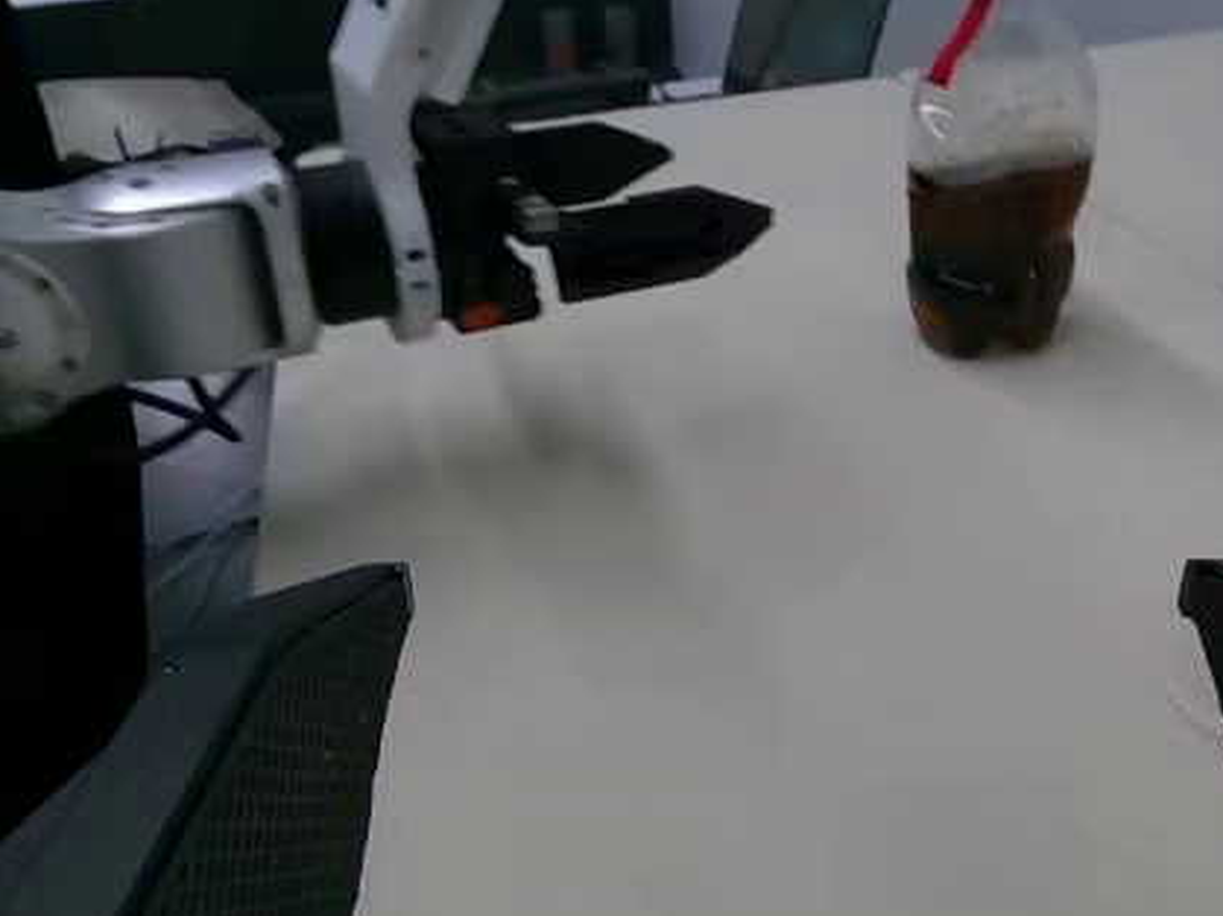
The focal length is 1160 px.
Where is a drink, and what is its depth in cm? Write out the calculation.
Pixel: (996, 253)
Edge pixels: (1000, 177), (1000, 340)
Size in pixels = 340 - 177 = 163 px
True size ≈ 6.2 cm
Distance = focal length · true size / size in pixels = 1160 · 6.2 / 163 = 44.1 cm
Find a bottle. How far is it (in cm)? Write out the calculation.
Pixel: (1002, 124)
Edge pixels: (910, 133), (1091, 141)
Size in pixels = √((1091 - 910)² + (141 - 133)²) = 181 px
True size ≈ 6.4 cm
Distance = focal length · true size / size in pixels = 1160 · 6.4 / 181 = 41.0 cm
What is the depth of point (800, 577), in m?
0.35
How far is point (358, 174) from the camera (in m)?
0.34
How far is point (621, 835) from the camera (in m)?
0.28
